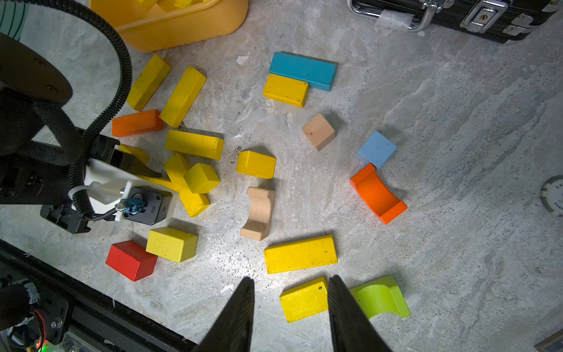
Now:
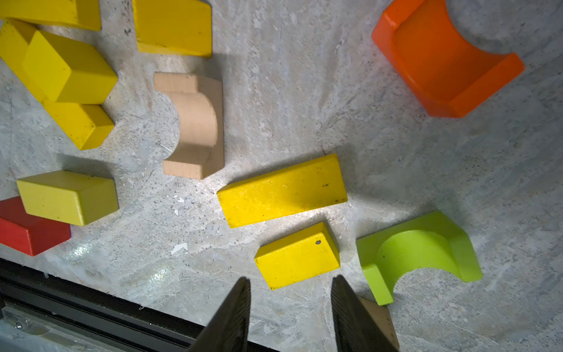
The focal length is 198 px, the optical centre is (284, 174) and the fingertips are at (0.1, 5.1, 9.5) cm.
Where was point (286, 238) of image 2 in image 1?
[300, 286]
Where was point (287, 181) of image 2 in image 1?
[305, 247]
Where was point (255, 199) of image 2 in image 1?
[286, 256]
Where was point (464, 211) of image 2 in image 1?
[404, 277]
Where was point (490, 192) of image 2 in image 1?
[416, 266]
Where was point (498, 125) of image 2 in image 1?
[413, 229]
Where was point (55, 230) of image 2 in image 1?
[149, 266]
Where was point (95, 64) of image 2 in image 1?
[214, 176]
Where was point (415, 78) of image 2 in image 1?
[367, 203]
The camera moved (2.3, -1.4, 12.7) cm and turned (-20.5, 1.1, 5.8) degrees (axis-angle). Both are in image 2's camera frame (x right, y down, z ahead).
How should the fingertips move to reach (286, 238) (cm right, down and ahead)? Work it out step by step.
Match in image 1: (300, 286)
Lens distortion: small, but non-square pixels can throw off triangulation
Depth by eye ≈ 15.9 cm
Right of the camera ≈ 0.1 cm
Down from the camera ≈ 4.8 cm
Offset = (right, down, depth) − fingertips = (0.1, 4.8, 15.9) − (0.1, 5.1, 9.5) = (0.0, -0.3, 6.4) cm
Between the fingers? no
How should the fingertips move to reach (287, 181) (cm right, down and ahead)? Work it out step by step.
Match in image 1: (305, 247)
Lens distortion: small
Without the rotation = (305, 247) rotated by (20.5, -1.1, -5.8) degrees = (303, 171)
Parallax in x = 303 − 287 = 16 px
Pixels from centre = 303 − 284 = 19 px
Depth = (focal length × move right − pixels from centre × move ahead) / parallax = (198 × 2.3 − 19 × 12.7) / 16 = (455.4 − 241.3) / 16 = 214.1 / 16 = 13.4 cm
Right of the camera = (x − centre x) × depth / focal length = (287 − 284) × 13.4 / 198 = 0.2 cm
Down from the camera = (y − centre y) × depth / focal length = (181 − 174) × 13.4 / 198 = 0.5 cm
Offset = (right, down, depth) − fingertips = (0.2, 0.5, 13.4) − (0.1, 5.1, 9.5) = (0.1, -4.6, 3.9) cm
Between the fingers? no
